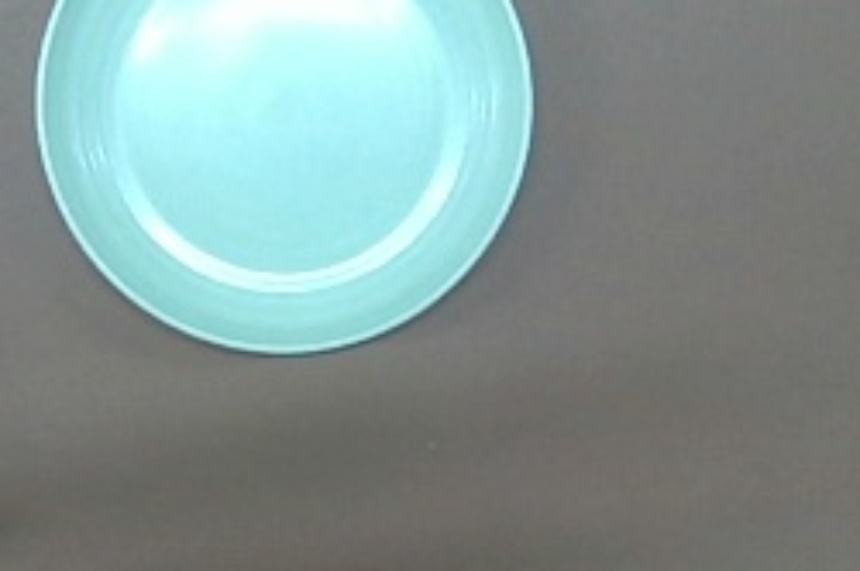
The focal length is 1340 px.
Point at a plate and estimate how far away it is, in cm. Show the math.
Location: (283, 87)
Opposite edges: (39, 103), (531, 103)
Size in the image = 531 − 39 = 492 px
Physical size ≈ 19.7 cm
Depth = focal length × physical size ÷ size in the image = 1340 × 19.7 ÷ 492 = 53.7 cm
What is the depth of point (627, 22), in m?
0.547
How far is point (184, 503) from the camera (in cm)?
57.8
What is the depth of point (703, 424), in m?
0.569
